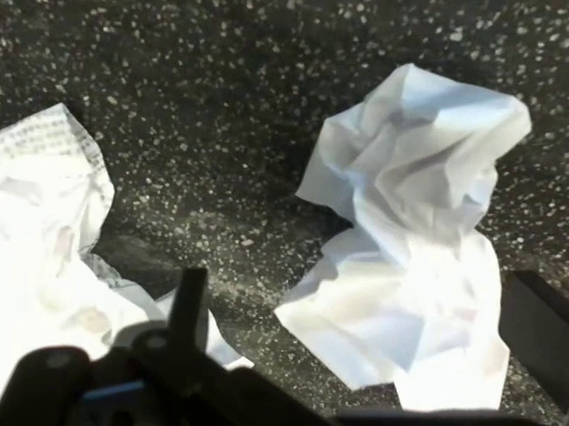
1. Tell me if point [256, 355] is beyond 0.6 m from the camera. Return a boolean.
False
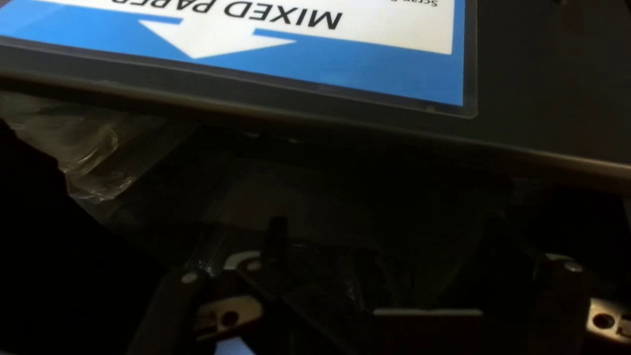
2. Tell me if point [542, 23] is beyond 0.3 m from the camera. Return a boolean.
False
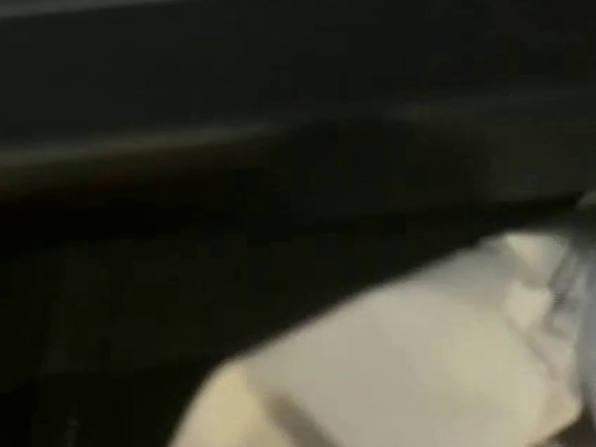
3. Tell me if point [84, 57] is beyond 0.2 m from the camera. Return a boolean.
False
